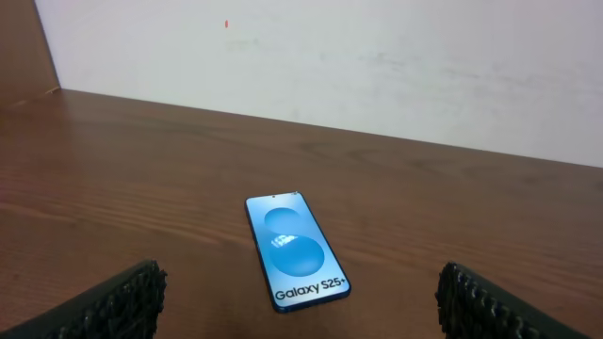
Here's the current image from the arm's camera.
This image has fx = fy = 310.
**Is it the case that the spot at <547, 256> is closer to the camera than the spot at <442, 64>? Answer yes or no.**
yes

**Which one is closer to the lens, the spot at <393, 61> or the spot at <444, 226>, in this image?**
spot at <444, 226>

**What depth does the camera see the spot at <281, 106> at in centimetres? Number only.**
59.3

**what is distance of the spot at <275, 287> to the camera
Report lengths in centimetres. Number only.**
27.5

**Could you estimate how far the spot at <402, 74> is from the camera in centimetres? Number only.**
54.5

